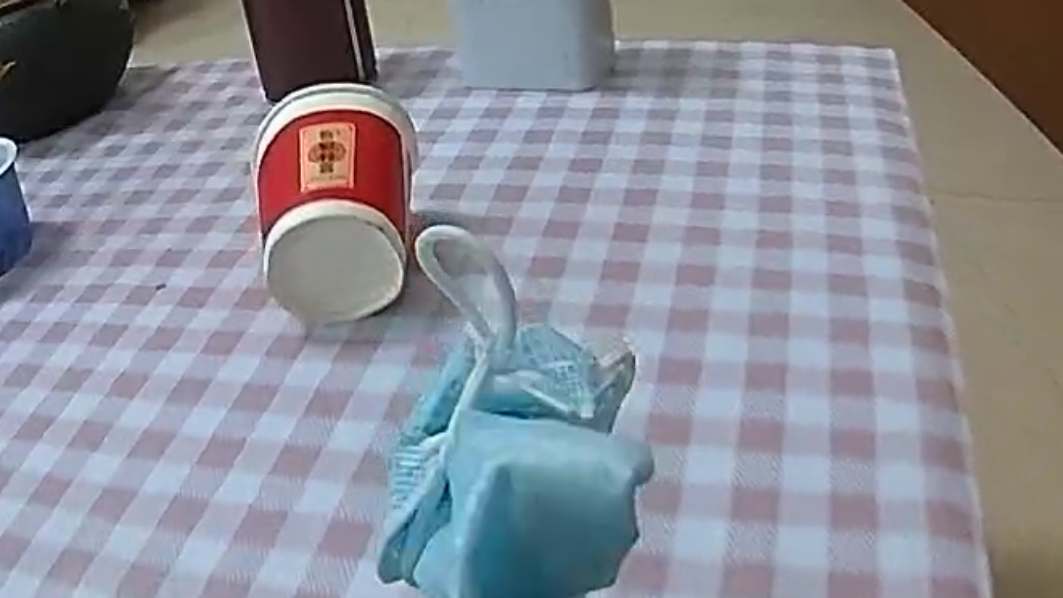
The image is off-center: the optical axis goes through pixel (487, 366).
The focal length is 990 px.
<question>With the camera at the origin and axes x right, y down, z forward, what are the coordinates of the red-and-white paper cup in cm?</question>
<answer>(-6.3, -9.5, 36.3)</answer>
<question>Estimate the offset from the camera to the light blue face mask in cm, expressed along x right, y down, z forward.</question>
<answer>(0.1, 0.9, 11.1)</answer>
